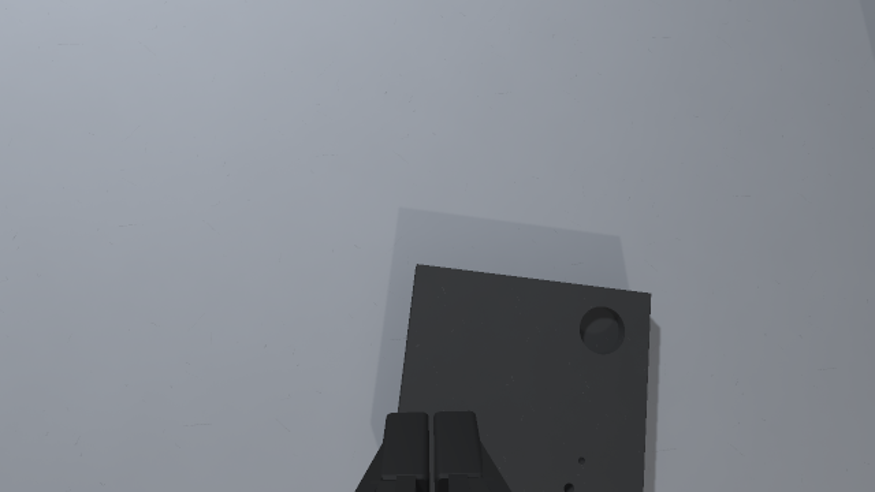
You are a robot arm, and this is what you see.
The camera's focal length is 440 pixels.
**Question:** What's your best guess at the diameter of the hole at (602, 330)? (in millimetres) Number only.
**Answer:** 33

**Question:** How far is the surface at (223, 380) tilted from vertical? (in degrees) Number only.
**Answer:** 90

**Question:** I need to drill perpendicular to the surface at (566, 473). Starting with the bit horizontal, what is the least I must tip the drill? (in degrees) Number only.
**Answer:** 90

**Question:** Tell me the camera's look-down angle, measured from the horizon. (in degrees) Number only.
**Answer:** 80

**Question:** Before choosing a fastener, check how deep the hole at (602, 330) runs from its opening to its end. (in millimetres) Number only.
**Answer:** 9

